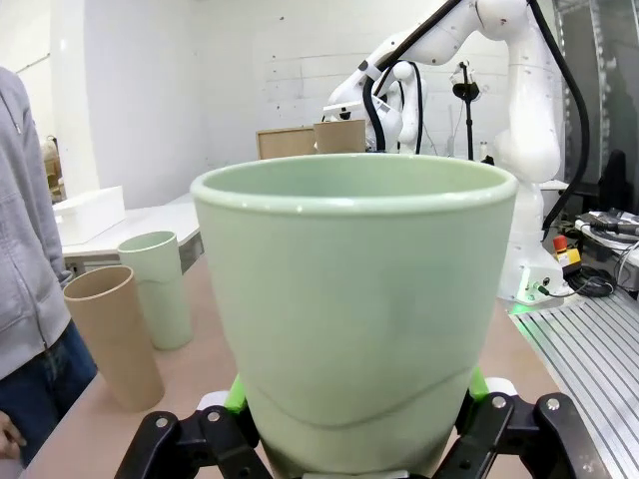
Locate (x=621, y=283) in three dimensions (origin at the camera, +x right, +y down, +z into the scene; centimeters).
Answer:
(84.7, 10.8, 76.2)

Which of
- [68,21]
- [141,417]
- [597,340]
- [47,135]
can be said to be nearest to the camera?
[141,417]

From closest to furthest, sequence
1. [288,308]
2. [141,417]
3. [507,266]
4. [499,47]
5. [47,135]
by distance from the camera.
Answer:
[288,308] → [141,417] → [507,266] → [47,135] → [499,47]

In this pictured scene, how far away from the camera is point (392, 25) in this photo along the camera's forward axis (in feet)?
10.20

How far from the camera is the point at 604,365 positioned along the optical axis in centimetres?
50.9

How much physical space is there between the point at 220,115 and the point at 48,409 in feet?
10.97

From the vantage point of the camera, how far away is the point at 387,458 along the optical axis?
8.2 centimetres

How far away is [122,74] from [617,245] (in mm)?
2597

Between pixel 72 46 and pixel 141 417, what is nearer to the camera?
pixel 141 417

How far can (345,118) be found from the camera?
0.71 meters

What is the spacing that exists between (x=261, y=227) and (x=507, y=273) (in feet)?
2.82

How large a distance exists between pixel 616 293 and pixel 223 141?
137.18 inches

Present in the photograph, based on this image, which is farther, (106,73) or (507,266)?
(106,73)

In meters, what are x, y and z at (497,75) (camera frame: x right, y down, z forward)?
(1.778, -1.708, 3.055)

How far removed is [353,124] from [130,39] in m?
2.22

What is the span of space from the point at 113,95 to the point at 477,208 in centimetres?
233.7

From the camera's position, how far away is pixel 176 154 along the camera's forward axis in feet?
8.90

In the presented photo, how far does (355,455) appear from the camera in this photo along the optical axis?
8.0 cm

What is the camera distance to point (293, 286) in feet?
0.20

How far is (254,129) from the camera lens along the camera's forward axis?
11.406ft

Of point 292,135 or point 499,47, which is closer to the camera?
point 292,135

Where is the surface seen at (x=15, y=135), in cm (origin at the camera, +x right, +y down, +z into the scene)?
(-55.1, -20.0, 46.4)

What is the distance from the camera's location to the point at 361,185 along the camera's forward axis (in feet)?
0.40
